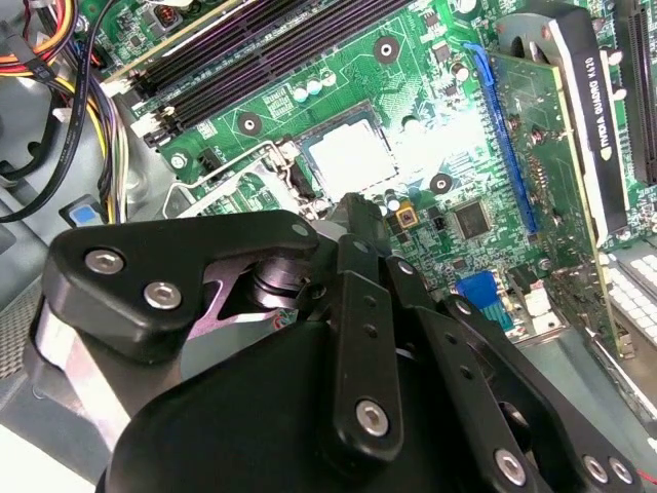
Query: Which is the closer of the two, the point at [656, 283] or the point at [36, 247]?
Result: point at [656, 283]
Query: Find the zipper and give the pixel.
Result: not in this picture
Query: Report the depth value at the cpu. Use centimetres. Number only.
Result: 20.8
